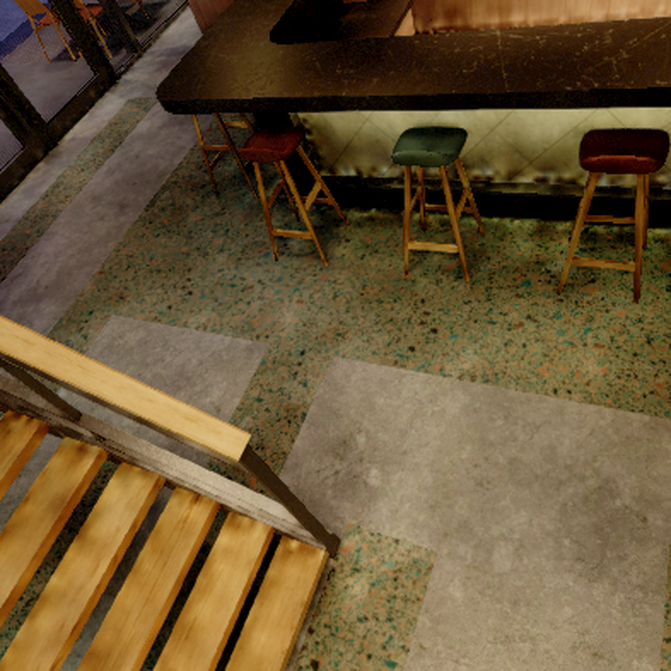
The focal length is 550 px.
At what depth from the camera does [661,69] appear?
256cm

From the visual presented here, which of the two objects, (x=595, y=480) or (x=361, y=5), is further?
(x=361, y=5)

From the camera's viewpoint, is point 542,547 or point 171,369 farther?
point 171,369

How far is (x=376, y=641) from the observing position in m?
2.53

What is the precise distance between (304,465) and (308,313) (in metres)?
1.16

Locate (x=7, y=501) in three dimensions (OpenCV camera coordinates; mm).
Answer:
(-2159, 1102, 3620)

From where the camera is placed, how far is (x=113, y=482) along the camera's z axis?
8.80ft

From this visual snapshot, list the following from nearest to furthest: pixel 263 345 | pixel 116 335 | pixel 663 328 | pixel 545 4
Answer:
pixel 663 328 < pixel 263 345 < pixel 116 335 < pixel 545 4

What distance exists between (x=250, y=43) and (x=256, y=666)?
3.84 meters

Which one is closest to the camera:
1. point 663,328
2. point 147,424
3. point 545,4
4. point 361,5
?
point 147,424

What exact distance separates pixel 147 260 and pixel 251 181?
1.17 metres

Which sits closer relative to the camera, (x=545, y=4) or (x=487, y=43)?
(x=487, y=43)

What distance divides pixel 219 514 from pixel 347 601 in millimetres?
917

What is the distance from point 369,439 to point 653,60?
94.0 inches

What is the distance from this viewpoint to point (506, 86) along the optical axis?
2807 mm

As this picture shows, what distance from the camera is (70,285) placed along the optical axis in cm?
484

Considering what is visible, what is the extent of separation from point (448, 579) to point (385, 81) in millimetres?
2695

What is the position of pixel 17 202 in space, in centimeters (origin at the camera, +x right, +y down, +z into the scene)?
(-339, -141, 598)

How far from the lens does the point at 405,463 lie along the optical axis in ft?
9.90

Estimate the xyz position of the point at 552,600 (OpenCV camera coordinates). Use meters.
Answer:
(0.99, 1.21, 2.43)

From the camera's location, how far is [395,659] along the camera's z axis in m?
2.46

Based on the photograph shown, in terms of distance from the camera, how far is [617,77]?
261cm

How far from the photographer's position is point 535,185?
3730mm
